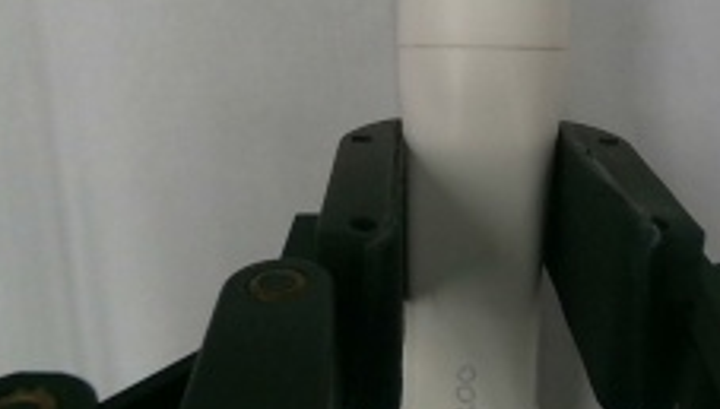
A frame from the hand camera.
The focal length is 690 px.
Input: How far is the white plastic tube @ (480, 188) from where the picture was taken?
Output: ~9.3 centimeters
Input: Does the camera see pixel (451, 258) at a greater distance than pixel (201, 233)? Write 1 for yes and 0 for no.
Output: 0
Input: distance from camera to pixel (537, 277)?
Output: ~9.8 centimeters
Input: For this image, determine the depth of pixel (109, 109).
Output: ~15.2 centimeters
Input: What's the camera depth reading for pixel (36, 337)?
Output: ~15.9 centimeters
Input: Determine the distance from pixel (537, 277) to the white plastic tube @ (480, 188).
Output: ~1.6 centimeters
